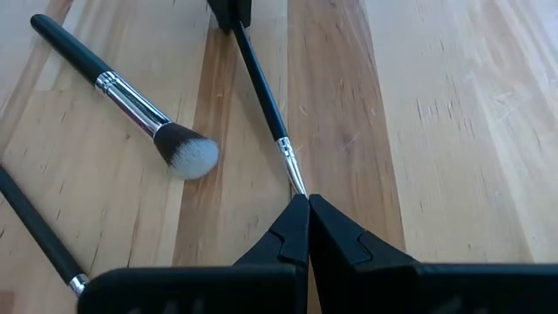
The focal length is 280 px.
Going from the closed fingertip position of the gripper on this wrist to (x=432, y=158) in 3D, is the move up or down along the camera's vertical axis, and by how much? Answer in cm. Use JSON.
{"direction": "up", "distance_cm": 1.8}

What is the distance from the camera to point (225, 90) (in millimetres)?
130

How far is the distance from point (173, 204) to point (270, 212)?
0.037 metres

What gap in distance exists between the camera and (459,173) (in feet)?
0.317

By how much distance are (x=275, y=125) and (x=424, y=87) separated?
63 millimetres

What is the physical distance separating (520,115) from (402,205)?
0.059m

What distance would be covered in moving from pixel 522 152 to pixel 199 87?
13.1 centimetres

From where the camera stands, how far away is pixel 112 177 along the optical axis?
4.35 inches

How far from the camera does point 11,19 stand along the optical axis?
145mm

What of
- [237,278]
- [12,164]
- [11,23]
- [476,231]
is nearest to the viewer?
[237,278]

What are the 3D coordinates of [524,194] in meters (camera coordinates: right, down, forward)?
(0.080, 0.012, 0.093)

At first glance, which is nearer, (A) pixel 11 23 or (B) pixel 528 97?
(B) pixel 528 97

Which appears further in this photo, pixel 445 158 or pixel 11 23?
pixel 11 23

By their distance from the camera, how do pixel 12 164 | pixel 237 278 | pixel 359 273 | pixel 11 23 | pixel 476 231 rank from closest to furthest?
1. pixel 237 278
2. pixel 359 273
3. pixel 476 231
4. pixel 12 164
5. pixel 11 23

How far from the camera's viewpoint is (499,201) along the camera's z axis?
3.66 inches

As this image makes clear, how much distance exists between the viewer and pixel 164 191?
0.354 feet

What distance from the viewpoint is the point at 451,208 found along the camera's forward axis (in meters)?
0.093

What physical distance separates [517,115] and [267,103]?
9.6 cm

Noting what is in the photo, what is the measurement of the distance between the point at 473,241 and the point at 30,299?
0.144 meters

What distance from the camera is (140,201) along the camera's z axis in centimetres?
10.6

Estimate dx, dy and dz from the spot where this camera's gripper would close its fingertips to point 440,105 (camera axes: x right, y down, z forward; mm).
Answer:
(51, -39, 2)

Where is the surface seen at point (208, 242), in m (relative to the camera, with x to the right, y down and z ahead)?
(-0.026, 0.029, 0.098)

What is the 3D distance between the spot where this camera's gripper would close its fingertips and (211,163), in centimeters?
4.3

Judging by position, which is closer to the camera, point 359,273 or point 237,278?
point 237,278

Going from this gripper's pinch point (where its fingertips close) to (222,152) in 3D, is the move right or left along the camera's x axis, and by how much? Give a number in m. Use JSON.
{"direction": "left", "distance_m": 0.036}

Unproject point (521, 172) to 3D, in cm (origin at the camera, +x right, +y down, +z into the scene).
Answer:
(8.1, 0.5, 9.6)

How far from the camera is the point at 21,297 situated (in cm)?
9.1
